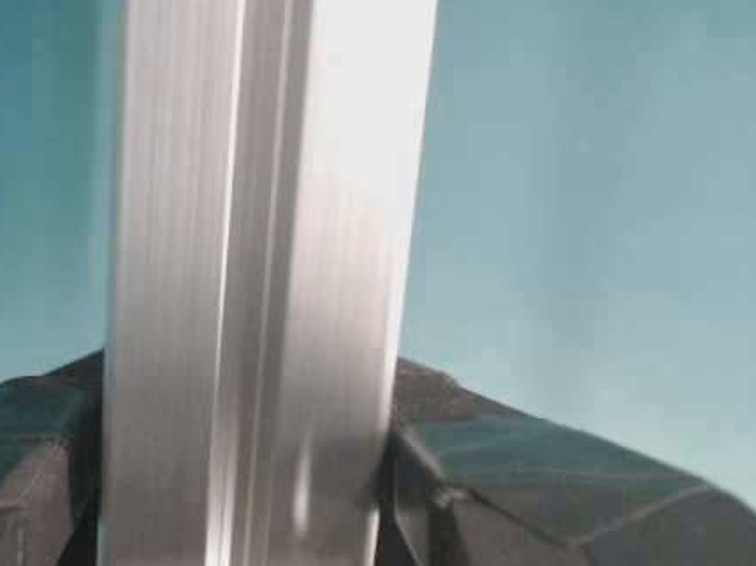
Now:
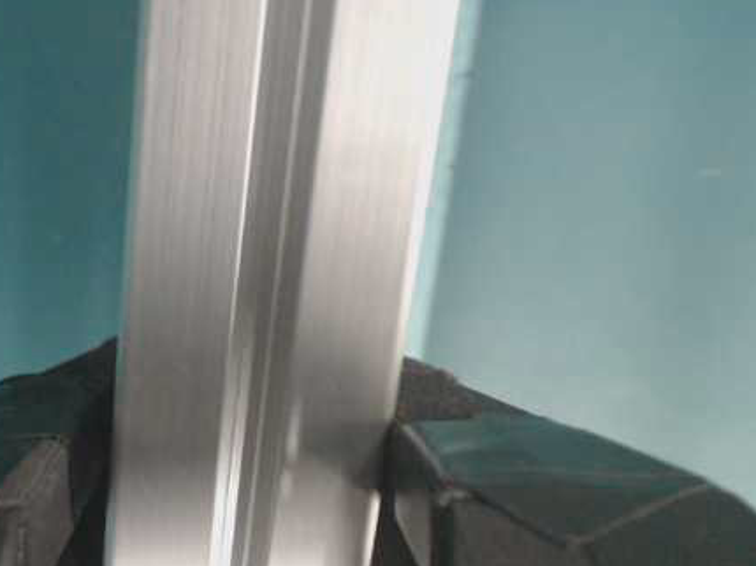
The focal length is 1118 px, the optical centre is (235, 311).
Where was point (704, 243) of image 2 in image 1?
[586, 213]
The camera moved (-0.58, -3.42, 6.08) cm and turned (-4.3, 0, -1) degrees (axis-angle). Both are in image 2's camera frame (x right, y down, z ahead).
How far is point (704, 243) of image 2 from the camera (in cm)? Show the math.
Same point in image 1: (586, 213)
Lens distortion: small
Without the rotation = (586, 213) rotated by (4.3, 0, 1) degrees = (592, 134)
Disparity in x = 592 - 704 = -112 px
Pixels from centre = 592 - 235 = 357 px
Depth = (focal length * move right - pixels from centre * move ahead) / disparity = (1118 * (-0.58) - 357 * 6.08) / (-112) = (-648.44 - 2170.56) / (-112) = -2819 / (-112) = 25.2 cm
